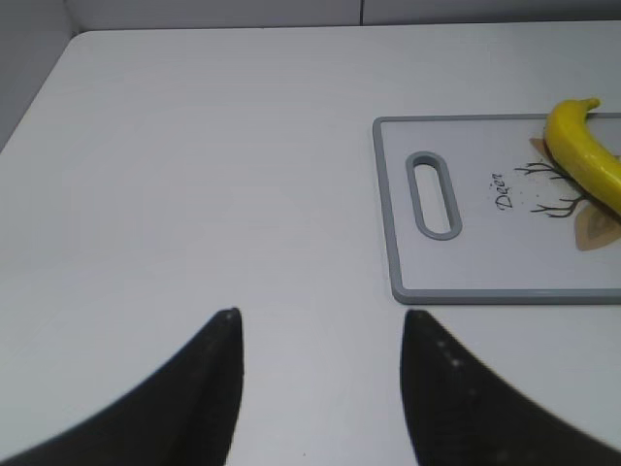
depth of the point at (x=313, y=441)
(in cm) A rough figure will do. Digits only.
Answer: 32
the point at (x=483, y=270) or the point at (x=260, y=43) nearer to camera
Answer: point at (x=483, y=270)
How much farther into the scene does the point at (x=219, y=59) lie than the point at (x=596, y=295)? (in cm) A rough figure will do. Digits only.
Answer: 24
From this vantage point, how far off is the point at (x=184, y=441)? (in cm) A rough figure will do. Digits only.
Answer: 7
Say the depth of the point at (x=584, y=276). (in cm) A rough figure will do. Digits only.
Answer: 39
